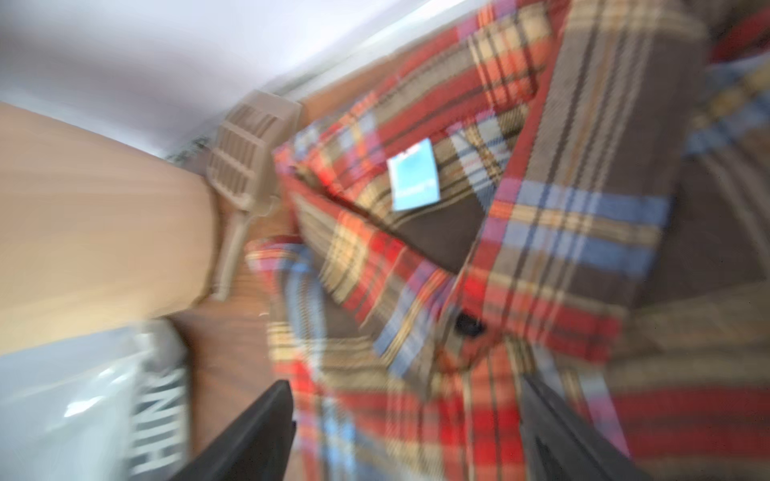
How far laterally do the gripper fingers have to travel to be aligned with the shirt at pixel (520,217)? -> 2.0 in to the right.
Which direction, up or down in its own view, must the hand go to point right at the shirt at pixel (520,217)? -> Up.
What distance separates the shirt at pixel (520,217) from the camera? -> 4.2 in.
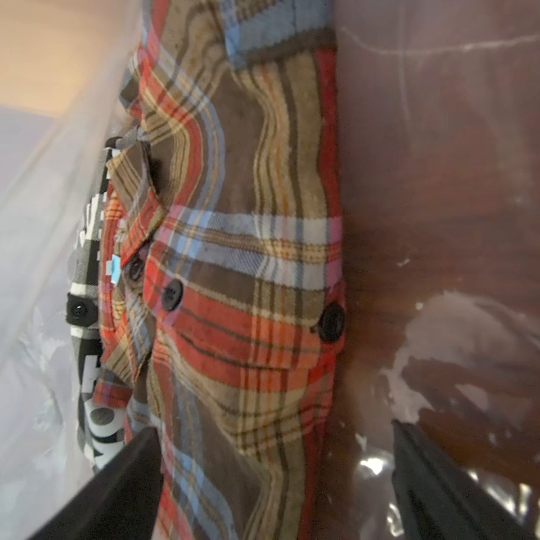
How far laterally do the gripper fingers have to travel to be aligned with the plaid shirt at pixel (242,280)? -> 0.3 in to the left.
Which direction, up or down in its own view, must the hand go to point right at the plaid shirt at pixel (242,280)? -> Up.
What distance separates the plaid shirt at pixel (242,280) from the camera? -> 3.6 in.
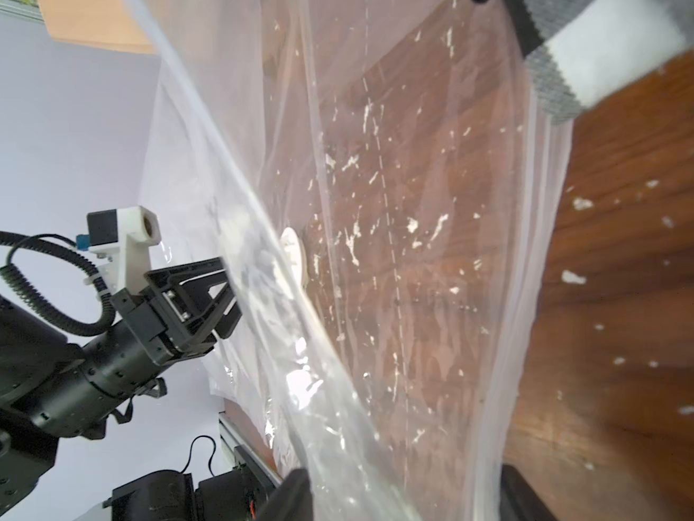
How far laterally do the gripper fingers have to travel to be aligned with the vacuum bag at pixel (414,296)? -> 0.6 in to the right.
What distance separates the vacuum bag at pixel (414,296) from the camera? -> 6.8 in.
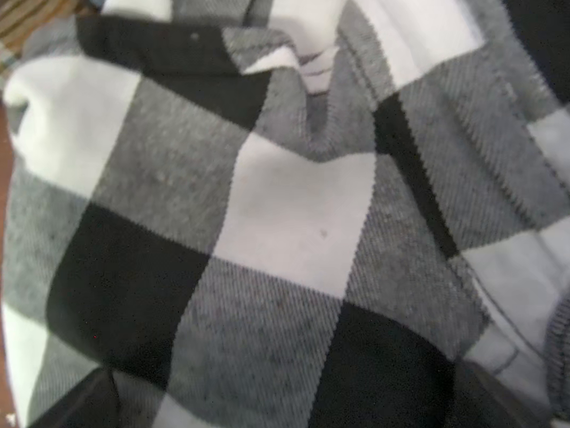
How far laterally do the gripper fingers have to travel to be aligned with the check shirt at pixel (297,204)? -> 0.3 in to the right.
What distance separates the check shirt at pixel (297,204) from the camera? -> 4.0 in.
